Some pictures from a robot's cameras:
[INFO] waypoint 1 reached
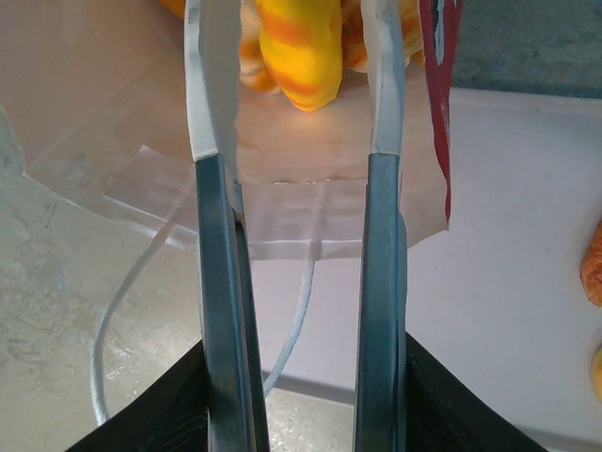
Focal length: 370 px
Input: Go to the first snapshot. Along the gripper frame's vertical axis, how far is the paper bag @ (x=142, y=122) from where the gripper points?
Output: I'd say 2.5 centimeters up.
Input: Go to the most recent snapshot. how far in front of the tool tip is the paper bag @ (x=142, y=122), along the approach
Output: Around 15.1 centimeters forward.
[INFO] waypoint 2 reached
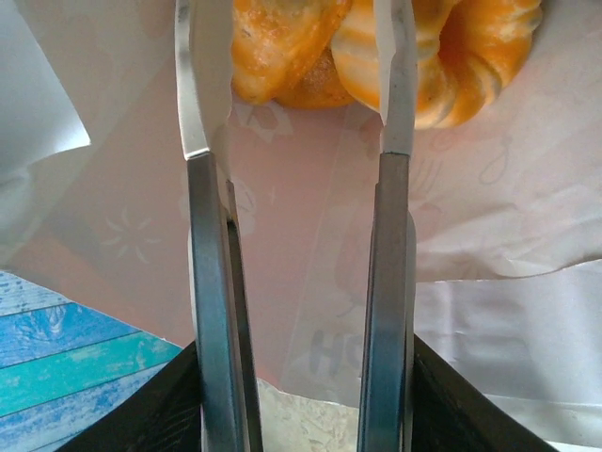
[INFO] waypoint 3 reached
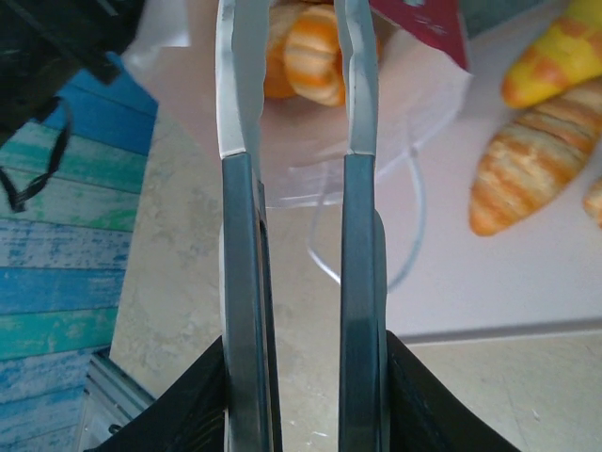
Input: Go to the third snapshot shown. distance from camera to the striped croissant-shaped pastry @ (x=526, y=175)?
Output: Somewhere near 27.7 centimeters.
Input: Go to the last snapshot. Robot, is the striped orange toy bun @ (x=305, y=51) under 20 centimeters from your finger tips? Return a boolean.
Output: False
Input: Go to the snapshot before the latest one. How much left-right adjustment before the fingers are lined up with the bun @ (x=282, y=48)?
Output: About 1.1 centimeters to the left, I think.
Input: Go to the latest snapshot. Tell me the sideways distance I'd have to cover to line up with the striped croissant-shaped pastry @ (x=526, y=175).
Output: It's 16.7 centimeters to the right.
